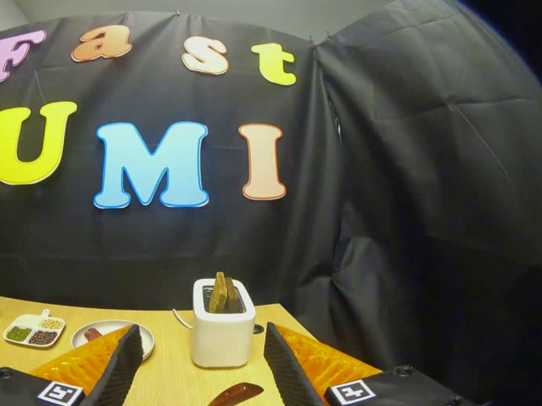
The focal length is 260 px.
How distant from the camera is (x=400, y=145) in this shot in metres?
0.762

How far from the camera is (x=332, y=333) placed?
0.825 meters

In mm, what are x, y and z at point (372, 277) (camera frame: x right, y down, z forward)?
(378, 283, 817)

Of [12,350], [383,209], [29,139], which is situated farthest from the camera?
[383,209]

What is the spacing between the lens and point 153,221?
70.6 cm

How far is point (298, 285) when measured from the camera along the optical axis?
0.891 metres

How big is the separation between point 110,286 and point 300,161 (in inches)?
32.45

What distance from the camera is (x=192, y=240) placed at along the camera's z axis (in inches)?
29.79

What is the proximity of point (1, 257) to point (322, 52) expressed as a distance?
5.521ft

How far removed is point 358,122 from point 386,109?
146 millimetres

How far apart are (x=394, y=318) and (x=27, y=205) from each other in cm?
126.8

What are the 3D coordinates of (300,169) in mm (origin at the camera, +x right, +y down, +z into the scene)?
(114, -137, 926)

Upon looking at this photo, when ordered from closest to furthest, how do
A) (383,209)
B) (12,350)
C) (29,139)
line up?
(12,350) < (29,139) < (383,209)

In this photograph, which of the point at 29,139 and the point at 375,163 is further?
the point at 375,163

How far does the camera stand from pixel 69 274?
57.4 centimetres

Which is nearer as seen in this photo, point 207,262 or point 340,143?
point 207,262

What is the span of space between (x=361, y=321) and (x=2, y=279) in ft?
4.135

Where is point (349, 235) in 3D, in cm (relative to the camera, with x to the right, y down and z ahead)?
(30.0, 12.9, 92.1)

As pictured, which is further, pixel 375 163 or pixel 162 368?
pixel 375 163

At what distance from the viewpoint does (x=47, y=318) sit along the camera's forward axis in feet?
1.340

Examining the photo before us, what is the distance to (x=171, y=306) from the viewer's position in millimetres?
722

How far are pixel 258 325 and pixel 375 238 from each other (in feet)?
1.722

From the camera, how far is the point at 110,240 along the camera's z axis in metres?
0.644
